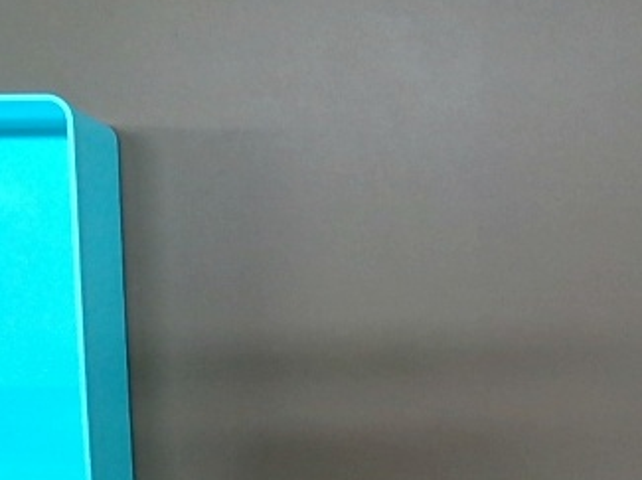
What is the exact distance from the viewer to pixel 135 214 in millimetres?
562

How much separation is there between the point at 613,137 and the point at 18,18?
0.427m

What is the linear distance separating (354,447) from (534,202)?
0.222 m

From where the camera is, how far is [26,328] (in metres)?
0.574

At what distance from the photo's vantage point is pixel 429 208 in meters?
0.546

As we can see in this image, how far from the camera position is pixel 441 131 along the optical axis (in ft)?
1.777

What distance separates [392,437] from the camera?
559 millimetres

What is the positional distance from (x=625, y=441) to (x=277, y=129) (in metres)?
0.341

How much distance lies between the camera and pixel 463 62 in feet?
1.764

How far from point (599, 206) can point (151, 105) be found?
32.7cm

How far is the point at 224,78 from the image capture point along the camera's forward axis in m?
0.551

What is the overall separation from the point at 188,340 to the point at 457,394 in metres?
0.201

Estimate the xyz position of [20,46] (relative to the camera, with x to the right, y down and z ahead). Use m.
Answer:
(-0.211, -0.136, 0.561)

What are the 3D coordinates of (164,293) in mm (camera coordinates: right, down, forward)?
(-113, 39, 564)

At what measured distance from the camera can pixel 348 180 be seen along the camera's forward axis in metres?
0.549

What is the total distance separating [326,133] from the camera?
54.8 centimetres

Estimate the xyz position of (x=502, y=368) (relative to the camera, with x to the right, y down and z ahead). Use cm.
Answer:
(13.3, 9.4, 54.9)

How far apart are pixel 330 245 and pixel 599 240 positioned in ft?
0.632
